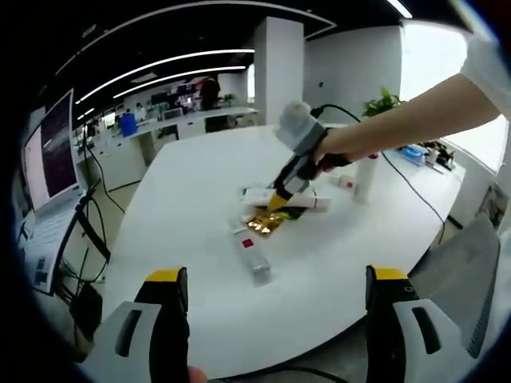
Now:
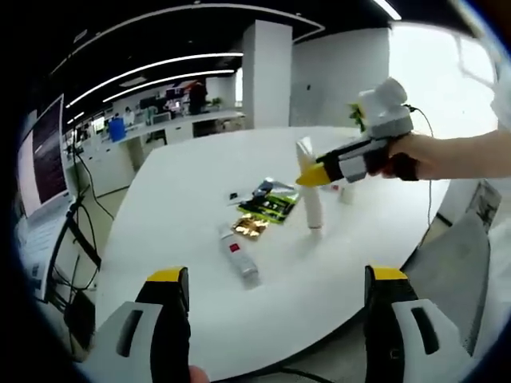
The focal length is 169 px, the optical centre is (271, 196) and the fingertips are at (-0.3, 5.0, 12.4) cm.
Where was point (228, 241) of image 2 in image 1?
[241, 236]
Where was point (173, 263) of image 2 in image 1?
[181, 259]
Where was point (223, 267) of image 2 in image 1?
[234, 263]
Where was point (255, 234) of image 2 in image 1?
[266, 230]
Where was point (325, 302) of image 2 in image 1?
[335, 301]
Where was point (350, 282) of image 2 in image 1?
[360, 282]
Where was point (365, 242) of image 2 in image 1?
[377, 241]
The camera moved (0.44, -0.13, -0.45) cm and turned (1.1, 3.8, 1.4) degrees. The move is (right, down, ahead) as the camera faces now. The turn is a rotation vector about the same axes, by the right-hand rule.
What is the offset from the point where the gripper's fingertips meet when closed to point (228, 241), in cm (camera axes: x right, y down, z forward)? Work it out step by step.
Same point in image 1: (241, 236)
Lens distortion: small
With the camera's turn undone = (241, 236) rotated by (-1.1, -3.8, -1.4) degrees = (230, 241)
Parallax in x = 230 - 228 = 2 px, too small to triangulate
Depth ≈ 26.3 cm
Right of the camera ≈ -7.0 cm
Down from the camera ≈ 7.3 cm
From the fingertips = (right, down, depth) - fingertips = (-7.0, 7.3, 26.3) - (-0.3, 5.0, 12.4) = (-6.7, 2.3, 13.9) cm
Between the fingers? no
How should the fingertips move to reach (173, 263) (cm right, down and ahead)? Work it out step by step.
Same point in image 1: (181, 259)
Lens distortion: too large to triangulate
Depth ≈ 24.4 cm
Right of the camera ≈ -17.2 cm
Down from the camera ≈ 11.8 cm
From the fingertips = (right, down, depth) - fingertips = (-17.2, 11.8, 24.4) - (-0.3, 5.0, 12.4) = (-16.9, 6.8, 12.0) cm
Between the fingers? no
